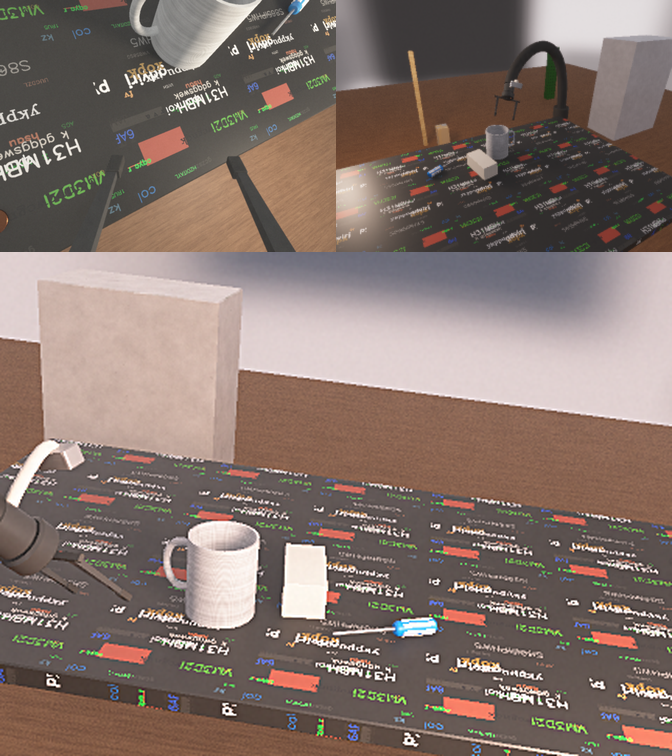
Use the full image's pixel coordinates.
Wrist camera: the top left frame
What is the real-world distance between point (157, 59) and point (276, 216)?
4.543 feet

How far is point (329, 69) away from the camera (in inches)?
13.96

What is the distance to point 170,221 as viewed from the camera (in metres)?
1.035

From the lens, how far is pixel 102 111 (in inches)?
8.65

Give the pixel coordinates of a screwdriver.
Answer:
[292,11]

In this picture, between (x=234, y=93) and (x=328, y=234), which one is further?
(x=328, y=234)

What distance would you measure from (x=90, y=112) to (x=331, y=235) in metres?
1.831

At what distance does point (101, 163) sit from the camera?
0.209 metres

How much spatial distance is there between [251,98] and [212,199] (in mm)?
974

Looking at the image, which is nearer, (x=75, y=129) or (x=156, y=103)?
(x=75, y=129)

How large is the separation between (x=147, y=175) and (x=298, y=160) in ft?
4.980

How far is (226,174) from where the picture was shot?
118.9cm

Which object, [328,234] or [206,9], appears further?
[328,234]

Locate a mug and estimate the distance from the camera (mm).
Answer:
(190,27), 190 mm

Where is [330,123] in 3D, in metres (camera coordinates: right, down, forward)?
(1.316, -0.019, 1.553)

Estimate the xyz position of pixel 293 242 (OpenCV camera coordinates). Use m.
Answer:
(0.805, 0.751, 1.232)

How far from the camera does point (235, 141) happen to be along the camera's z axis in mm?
264

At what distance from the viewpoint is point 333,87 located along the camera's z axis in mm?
348

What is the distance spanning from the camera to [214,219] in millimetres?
1109
